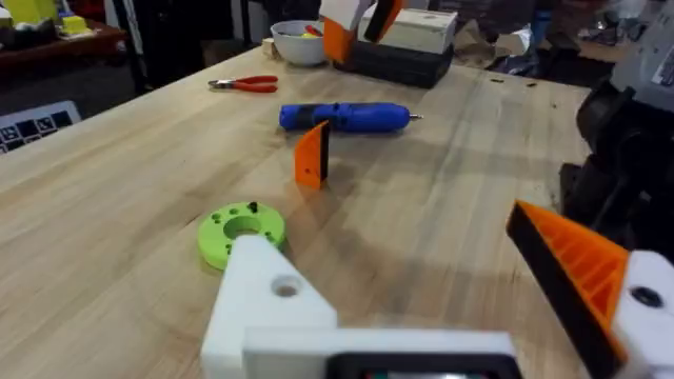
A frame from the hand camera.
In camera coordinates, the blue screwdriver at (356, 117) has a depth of 590 millimeters.
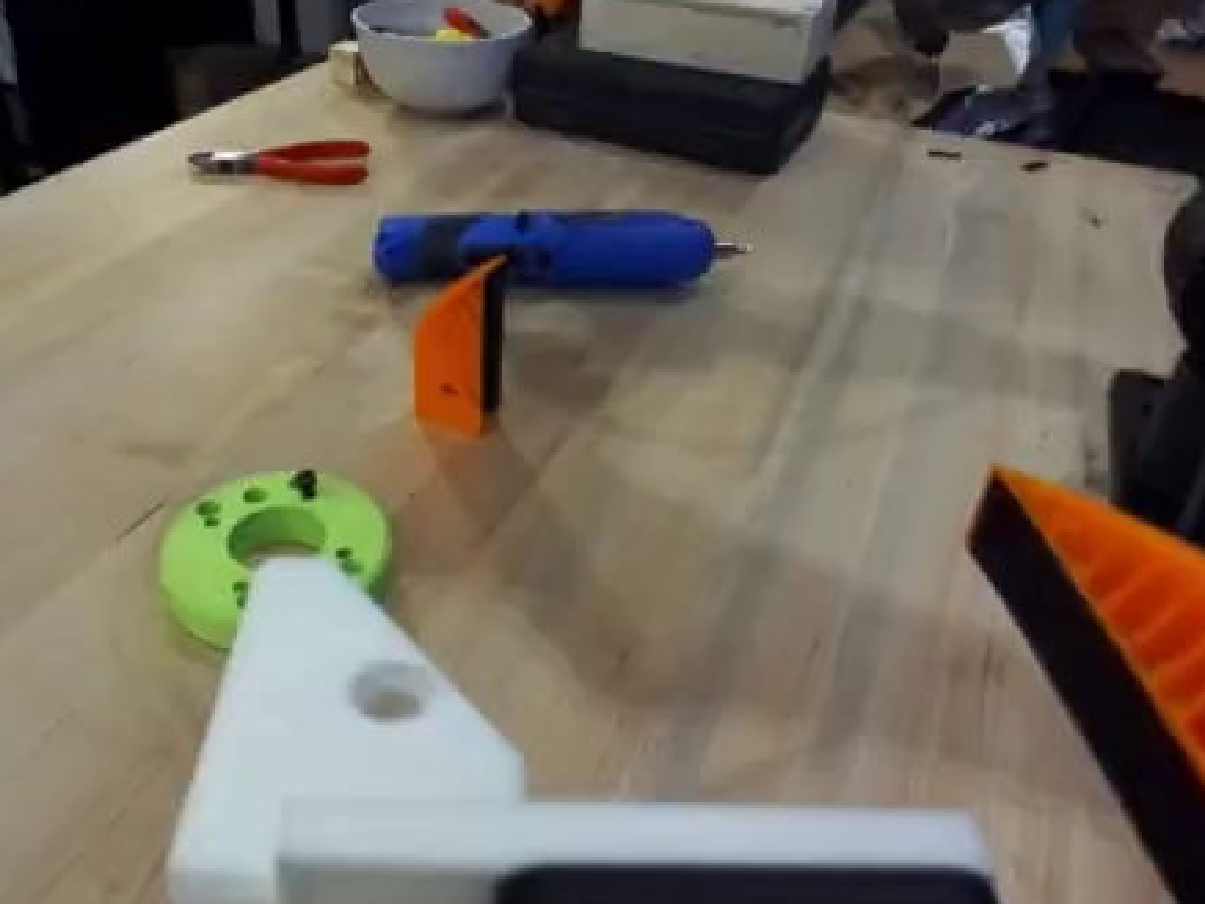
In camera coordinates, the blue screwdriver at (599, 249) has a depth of 590 millimeters.
